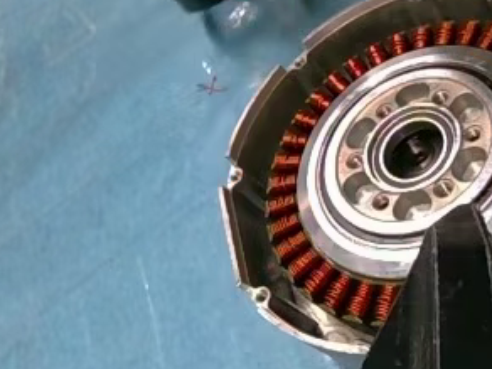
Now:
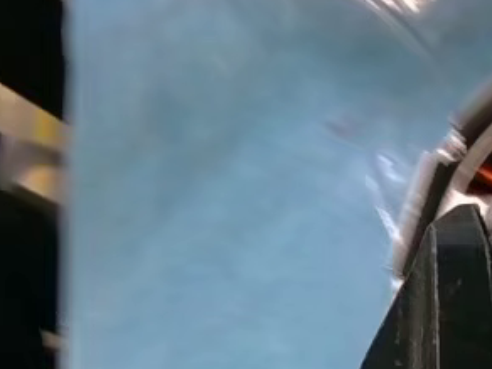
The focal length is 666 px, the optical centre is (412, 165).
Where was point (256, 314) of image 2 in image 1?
[124, 261]
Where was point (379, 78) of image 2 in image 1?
[244, 35]
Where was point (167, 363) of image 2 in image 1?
[35, 314]
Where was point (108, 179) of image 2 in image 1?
out of view
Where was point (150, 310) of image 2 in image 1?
[17, 266]
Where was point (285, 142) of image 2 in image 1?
[152, 98]
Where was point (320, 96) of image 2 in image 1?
[187, 53]
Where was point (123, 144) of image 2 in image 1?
out of view
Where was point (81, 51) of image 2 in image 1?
out of view
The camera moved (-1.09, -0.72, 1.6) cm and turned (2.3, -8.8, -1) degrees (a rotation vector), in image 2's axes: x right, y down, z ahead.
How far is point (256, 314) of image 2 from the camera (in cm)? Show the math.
Same point in image 1: (124, 261)
Lens distortion: small
Corrected for the turn = (124, 261) rotated by (-2.3, 8.8, 1) degrees = (236, 279)
Parallax in y = 279 − 314 = -35 px
Pixels from centre = 279 − 165 = 114 px
Depth = (focal length × move down − pixels from centre × move ahead) ÷ parallax = (666 × (-0.72) − 114 × 1.6) ÷ (-35) = (-479.52 − 182.4) ÷ (-35) = -661.92 ÷ (-35) = 18.9 cm
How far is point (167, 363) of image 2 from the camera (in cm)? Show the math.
Same point in image 1: (35, 314)
Lens distortion: too large to triangulate
Depth by eye ≈ 19.9 cm
